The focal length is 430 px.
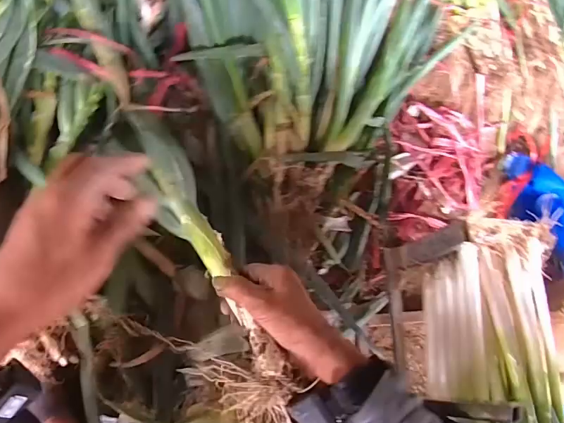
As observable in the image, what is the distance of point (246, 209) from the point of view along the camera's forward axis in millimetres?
772

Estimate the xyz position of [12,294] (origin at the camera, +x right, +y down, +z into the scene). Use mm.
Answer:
(-159, 48, 219)

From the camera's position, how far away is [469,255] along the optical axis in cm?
63.9

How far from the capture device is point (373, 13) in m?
0.820

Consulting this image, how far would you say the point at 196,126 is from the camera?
821mm

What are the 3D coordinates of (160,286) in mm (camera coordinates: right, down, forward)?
(-204, 126, 701)

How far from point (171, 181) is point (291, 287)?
223mm

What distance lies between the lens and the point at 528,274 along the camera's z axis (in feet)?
2.334

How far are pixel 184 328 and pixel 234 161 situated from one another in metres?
0.309

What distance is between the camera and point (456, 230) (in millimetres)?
626

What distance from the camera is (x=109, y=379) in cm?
62.0

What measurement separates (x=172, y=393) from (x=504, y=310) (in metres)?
0.586

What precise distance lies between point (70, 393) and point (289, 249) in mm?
457

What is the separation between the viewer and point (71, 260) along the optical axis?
0.800 ft

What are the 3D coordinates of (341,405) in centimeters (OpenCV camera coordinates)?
(7.0, 18.5, 40.1)

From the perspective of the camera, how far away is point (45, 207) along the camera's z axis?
0.788ft
